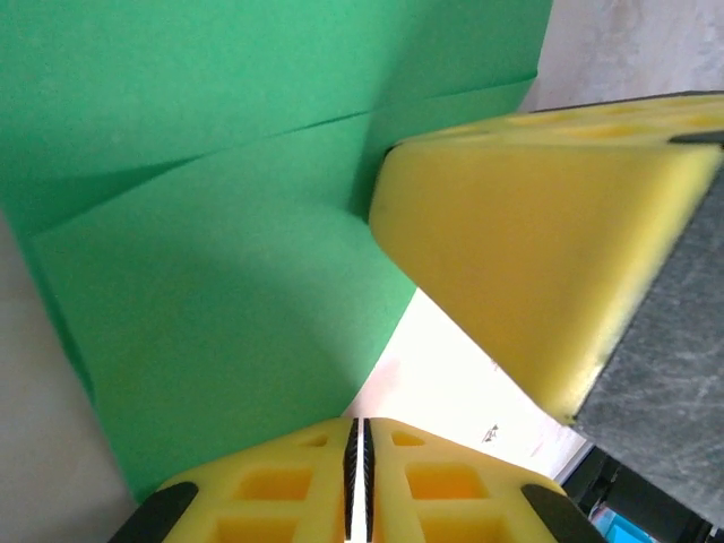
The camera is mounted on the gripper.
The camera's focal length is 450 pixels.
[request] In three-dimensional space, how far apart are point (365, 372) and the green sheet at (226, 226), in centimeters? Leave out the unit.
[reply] 4.6
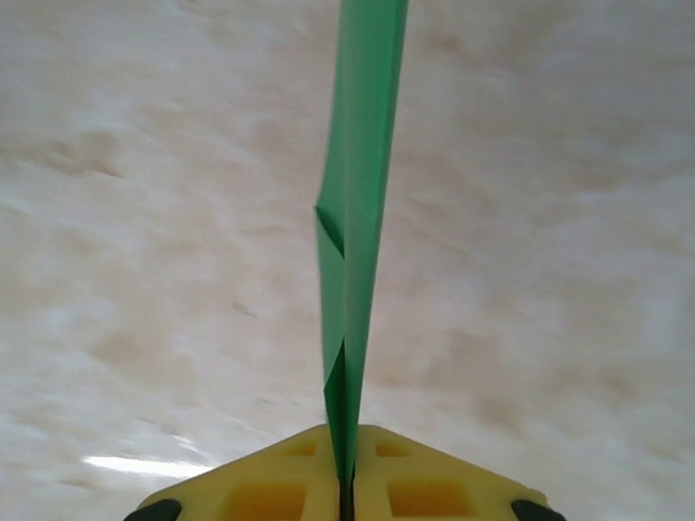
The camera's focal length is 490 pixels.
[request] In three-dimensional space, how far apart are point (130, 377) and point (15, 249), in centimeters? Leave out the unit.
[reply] 10.2
